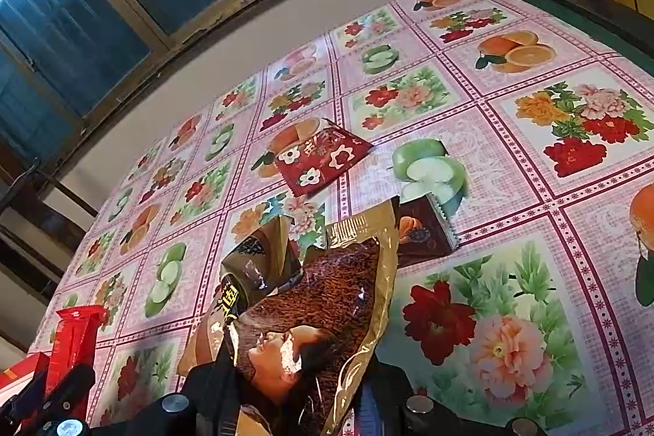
The flowered packet at (315, 161) and the dark brown packet at (260, 263): distance? Round it.
Answer: ~18 cm
The dark brown packet at (260, 263) is how far from the camera? Round it.
Answer: Close to 11 cm.
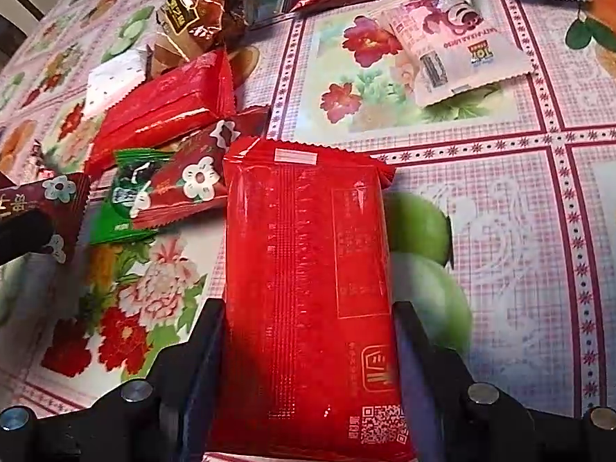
The green candy packet at (136, 166) and the long red packet at (310, 385): distance? Round it.
Answer: ~15 cm
The green candy packet at (136, 166) is how far from the camera? Round it.
Answer: Close to 20 cm.
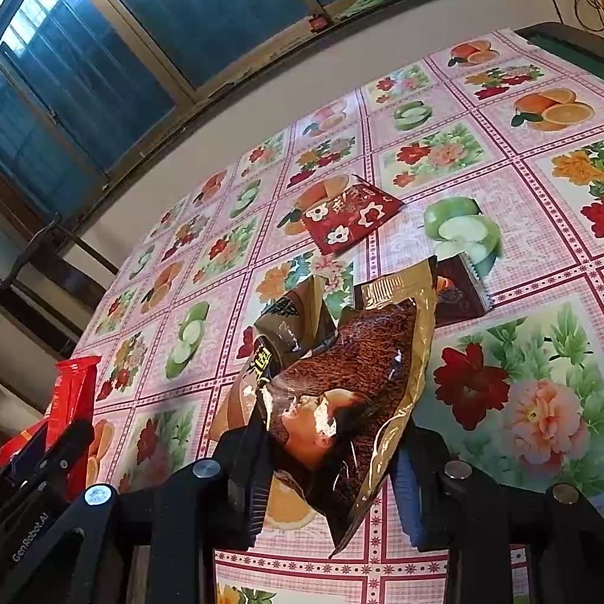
The red flowered packet at (337, 223) is how far from the camera? Round it.
Answer: Close to 28 cm.
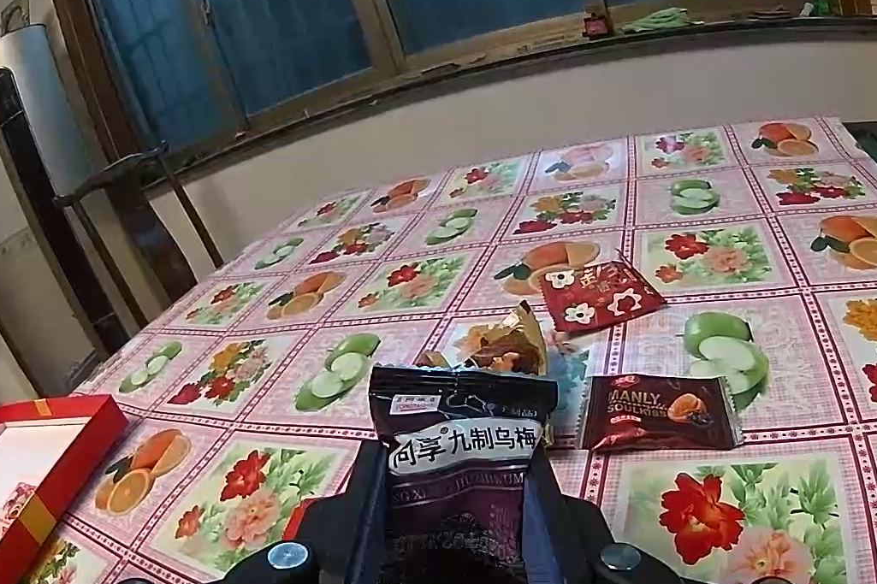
The dark purple plum packet at (461, 436) is how far from the camera? Round it.
Answer: Close to 11 cm.
